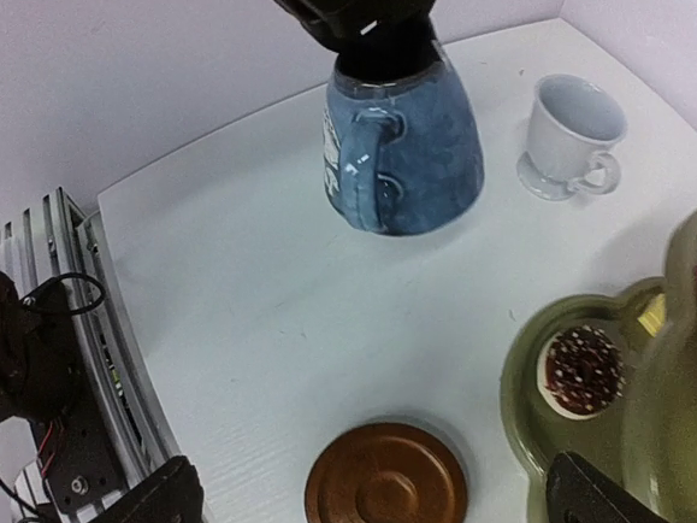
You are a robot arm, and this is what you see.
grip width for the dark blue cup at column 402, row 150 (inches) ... 3.0
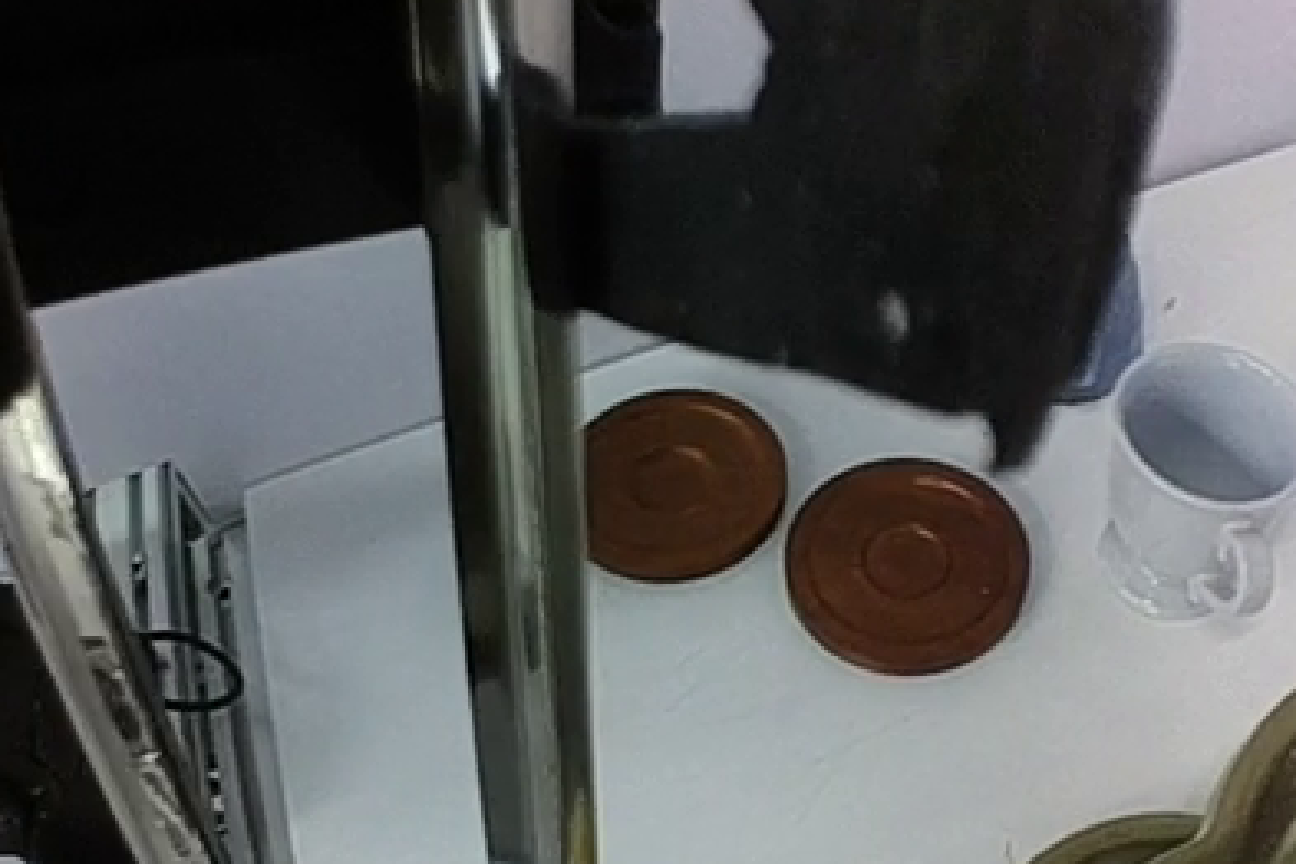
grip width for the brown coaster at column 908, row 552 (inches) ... 4.2
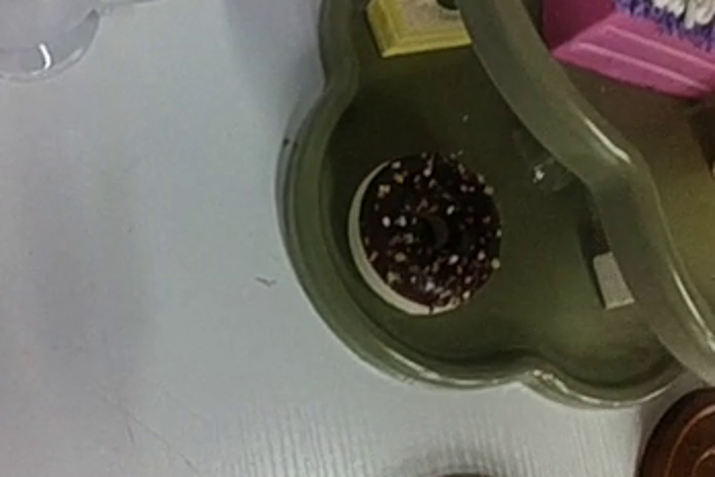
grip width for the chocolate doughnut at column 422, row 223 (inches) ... 2.6
